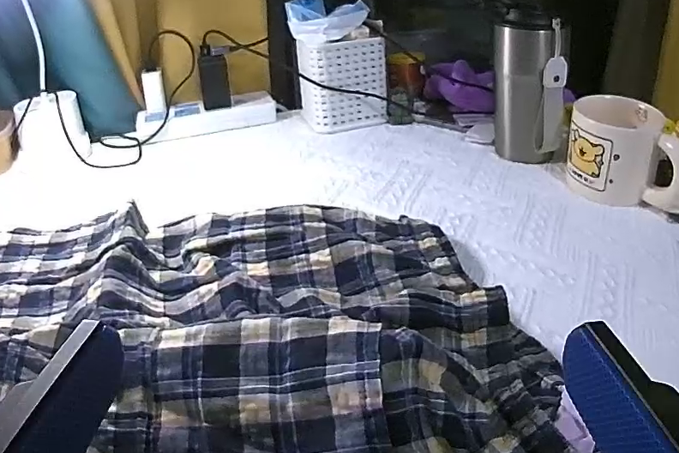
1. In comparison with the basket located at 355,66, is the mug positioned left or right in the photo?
right
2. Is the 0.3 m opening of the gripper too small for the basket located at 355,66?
no
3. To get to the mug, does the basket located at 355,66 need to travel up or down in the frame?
down
